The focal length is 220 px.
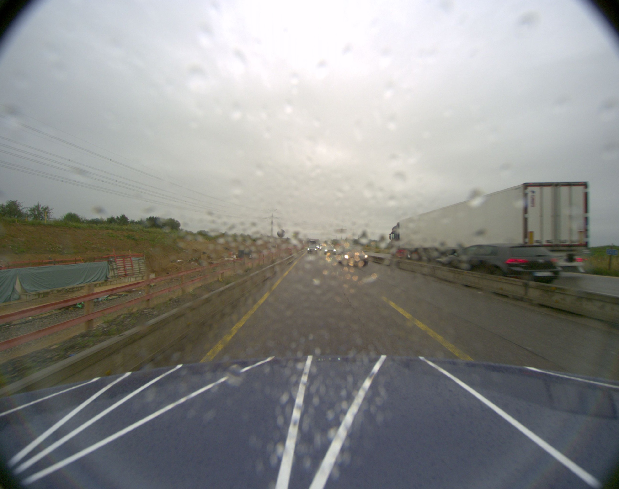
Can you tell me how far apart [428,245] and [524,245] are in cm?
787

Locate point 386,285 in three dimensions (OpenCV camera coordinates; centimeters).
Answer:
(299, 152, 850)

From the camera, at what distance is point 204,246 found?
200ft

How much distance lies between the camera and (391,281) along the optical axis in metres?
9.25

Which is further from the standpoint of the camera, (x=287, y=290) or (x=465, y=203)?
(x=465, y=203)

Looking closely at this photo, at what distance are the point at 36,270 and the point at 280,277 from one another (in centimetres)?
2882

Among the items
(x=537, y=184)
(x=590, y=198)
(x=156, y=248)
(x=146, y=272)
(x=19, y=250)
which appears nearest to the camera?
(x=590, y=198)

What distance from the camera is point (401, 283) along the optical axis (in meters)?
8.85

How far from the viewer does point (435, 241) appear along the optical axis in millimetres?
16265

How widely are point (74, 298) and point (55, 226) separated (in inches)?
771

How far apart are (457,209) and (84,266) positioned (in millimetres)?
39843

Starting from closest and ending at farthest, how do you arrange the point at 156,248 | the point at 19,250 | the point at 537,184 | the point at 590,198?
1. the point at 590,198
2. the point at 537,184
3. the point at 19,250
4. the point at 156,248

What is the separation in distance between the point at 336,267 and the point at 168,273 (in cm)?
3669

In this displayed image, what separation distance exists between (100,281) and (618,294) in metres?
41.2

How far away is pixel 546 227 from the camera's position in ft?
27.8

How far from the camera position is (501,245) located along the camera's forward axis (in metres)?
10.6

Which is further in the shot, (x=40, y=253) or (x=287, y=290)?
(x=40, y=253)

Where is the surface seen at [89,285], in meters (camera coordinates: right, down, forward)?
(-26.19, 4.58, 25.80)

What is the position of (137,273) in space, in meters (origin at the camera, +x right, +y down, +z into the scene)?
(-27.32, 4.12, 34.29)

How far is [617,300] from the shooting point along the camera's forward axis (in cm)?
556

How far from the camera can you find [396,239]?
23.9 meters

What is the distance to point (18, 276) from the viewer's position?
20.9 m

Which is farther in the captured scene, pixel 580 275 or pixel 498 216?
pixel 498 216
